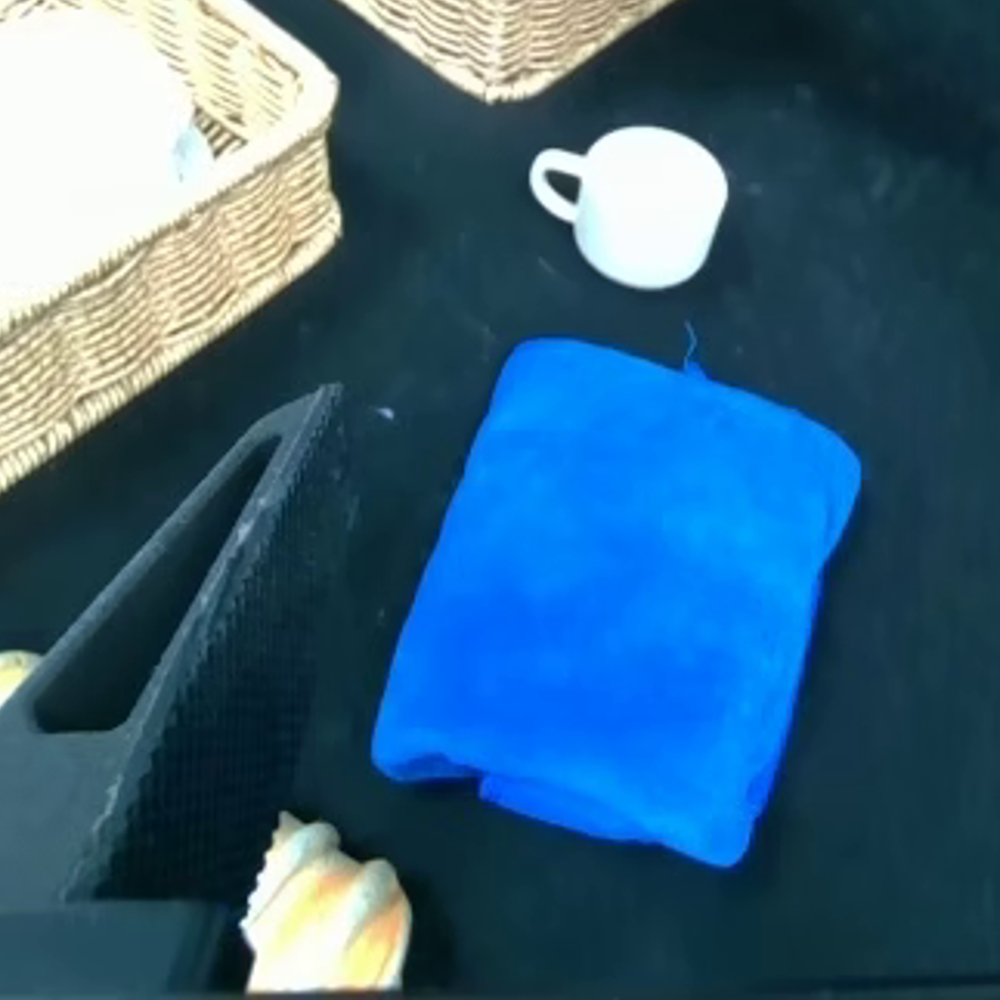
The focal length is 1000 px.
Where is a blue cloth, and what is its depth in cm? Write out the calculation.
Pixel: (611, 617)
Edge pixels: (437, 545), (802, 651)
Span in the image = sqrt((802 - 437)^2 + (651 - 545)^2) = 380 px
True span ≈ 11.5 cm
Depth = focal length * true span / span in the image = 1000 * 11.5 / 380 = 30.3 cm
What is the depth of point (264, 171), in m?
0.324
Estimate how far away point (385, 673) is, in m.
0.301
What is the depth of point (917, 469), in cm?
37.7
